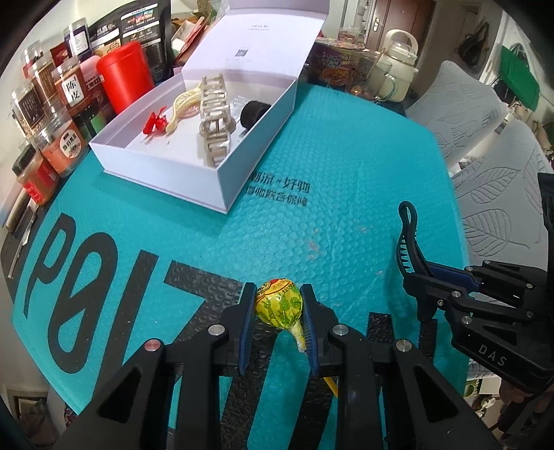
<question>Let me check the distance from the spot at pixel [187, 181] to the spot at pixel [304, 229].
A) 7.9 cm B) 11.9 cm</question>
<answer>B) 11.9 cm</answer>
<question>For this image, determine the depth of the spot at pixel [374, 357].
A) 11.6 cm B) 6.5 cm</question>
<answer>B) 6.5 cm</answer>
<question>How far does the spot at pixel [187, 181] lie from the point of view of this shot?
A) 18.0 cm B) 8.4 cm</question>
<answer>A) 18.0 cm</answer>
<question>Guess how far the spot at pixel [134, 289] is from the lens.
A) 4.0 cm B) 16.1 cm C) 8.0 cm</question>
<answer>B) 16.1 cm</answer>
